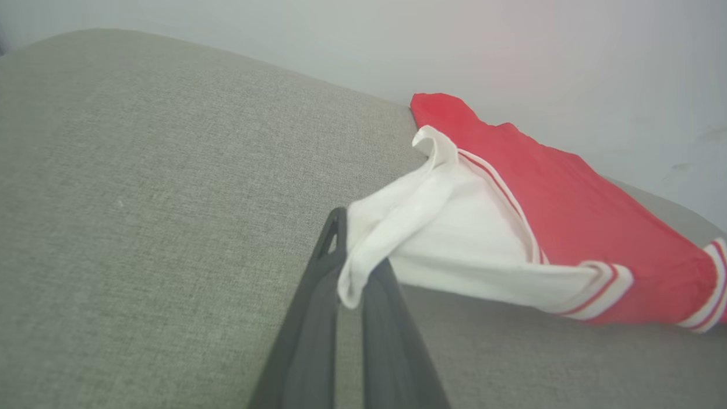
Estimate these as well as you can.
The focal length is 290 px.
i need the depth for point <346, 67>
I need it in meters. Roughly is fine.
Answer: 0.49 meters.
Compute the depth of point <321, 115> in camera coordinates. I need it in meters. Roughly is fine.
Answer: 0.28 meters.
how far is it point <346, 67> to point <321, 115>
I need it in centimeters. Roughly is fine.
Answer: 27 centimeters.
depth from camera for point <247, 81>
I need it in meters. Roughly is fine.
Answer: 0.28 meters.
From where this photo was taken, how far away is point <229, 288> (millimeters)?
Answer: 144 millimeters.
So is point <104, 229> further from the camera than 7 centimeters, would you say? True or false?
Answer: True.
